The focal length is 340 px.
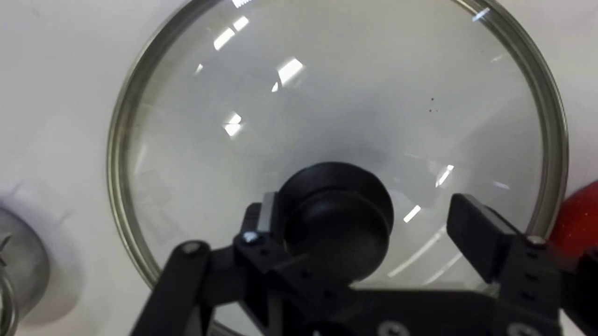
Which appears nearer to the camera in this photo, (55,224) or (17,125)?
(17,125)

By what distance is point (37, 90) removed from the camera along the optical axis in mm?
193

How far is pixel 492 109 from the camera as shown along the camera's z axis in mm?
197

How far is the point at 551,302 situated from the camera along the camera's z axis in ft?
0.275

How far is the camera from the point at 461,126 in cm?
20.1

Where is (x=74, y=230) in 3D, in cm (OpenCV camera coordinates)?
(-14.5, 3.9, 22.1)

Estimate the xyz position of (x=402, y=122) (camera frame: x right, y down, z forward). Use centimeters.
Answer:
(5.9, -2.7, 20.0)

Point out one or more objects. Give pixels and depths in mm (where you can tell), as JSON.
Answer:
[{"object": "clear glass lid", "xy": [327, 130]}, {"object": "black knob", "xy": [338, 224], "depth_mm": 157}]

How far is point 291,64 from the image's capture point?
0.189m

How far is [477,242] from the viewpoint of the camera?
138 millimetres

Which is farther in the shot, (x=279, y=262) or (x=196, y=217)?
(x=196, y=217)

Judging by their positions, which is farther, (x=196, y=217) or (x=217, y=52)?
(x=196, y=217)

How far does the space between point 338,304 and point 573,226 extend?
0.601 feet

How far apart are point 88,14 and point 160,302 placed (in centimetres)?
16.7

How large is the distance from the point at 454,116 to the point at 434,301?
13.6 centimetres

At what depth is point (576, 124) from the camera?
20.0 cm

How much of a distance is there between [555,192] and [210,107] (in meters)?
0.209

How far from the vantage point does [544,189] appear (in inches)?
8.17
